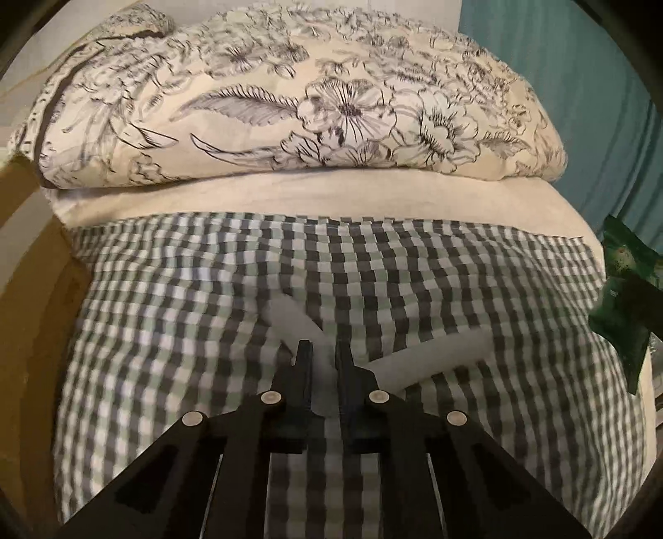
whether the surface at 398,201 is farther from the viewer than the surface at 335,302 Yes
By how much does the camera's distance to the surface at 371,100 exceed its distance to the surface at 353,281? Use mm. About 39 mm
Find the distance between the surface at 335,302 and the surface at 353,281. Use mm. About 22 mm
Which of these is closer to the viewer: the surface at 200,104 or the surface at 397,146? The surface at 200,104
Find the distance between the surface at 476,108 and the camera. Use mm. About 230 mm
